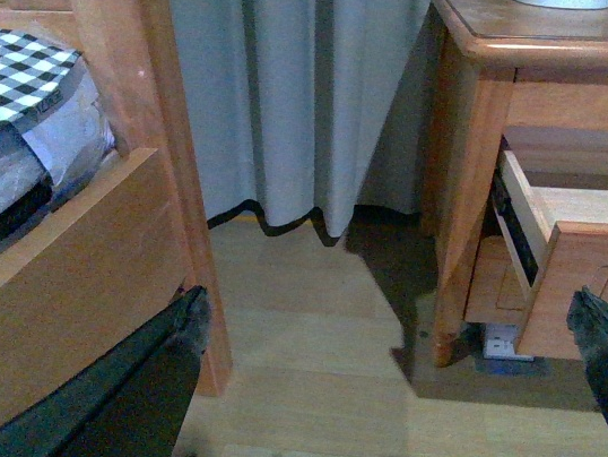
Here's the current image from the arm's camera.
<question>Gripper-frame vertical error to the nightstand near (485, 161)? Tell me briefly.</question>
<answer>Move 0.139 m down.</answer>
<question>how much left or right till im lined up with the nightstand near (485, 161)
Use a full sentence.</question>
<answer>The sideways correction needed to align the end effector with the nightstand near (485, 161) is 0.149 m right.</answer>
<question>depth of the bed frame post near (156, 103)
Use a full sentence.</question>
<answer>The range from the camera to the bed frame post near (156, 103) is 0.422 m.</answer>
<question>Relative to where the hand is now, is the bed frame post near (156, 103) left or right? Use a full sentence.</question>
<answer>Relative to my fingers, the bed frame post near (156, 103) is on my left.</answer>
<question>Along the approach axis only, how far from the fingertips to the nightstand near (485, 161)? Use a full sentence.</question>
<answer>In the pointing direction, the distance still to close between the jaws and the nightstand near (485, 161) is 0.397 m.</answer>
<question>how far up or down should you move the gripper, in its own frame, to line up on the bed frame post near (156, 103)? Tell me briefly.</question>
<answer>It's 0.054 m down in the gripper's frame.</answer>
